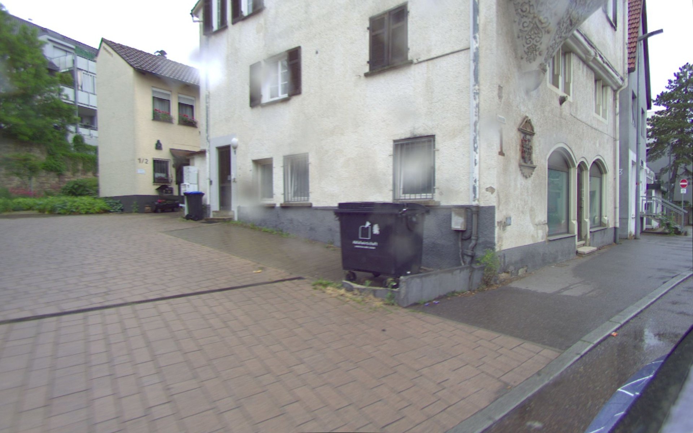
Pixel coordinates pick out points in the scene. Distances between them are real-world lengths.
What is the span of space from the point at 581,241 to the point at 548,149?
137 inches

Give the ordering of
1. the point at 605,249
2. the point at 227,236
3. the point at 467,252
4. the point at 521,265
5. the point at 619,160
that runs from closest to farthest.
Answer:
the point at 467,252 < the point at 521,265 < the point at 227,236 < the point at 605,249 < the point at 619,160

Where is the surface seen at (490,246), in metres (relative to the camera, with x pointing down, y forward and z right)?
(0.60, 6.47, 2.68)

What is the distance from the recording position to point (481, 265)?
586 cm

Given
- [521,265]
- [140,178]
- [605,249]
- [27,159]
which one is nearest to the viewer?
[521,265]

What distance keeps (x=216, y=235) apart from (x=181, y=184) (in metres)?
4.23

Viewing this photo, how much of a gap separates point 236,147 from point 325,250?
503 centimetres

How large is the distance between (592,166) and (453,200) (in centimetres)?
735

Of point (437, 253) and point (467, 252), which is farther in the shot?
point (437, 253)

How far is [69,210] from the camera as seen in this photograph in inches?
600

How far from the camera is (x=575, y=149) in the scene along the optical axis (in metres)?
9.52

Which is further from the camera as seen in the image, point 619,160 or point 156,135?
point 156,135

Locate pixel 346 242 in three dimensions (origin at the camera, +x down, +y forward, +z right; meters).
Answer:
(0.47, 5.74, 0.07)

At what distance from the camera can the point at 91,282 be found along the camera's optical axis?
5.37m

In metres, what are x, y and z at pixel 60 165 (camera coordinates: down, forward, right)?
(-3.22, 25.81, -20.27)

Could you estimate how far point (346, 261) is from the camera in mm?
5759

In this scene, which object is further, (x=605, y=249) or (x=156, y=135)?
(x=156, y=135)

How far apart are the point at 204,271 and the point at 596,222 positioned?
1232cm

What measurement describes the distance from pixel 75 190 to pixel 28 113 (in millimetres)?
10513

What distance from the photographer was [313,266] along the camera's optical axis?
6702 mm

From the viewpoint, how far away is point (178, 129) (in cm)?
1737

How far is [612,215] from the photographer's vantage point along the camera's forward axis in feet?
40.5

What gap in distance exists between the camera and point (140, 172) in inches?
631
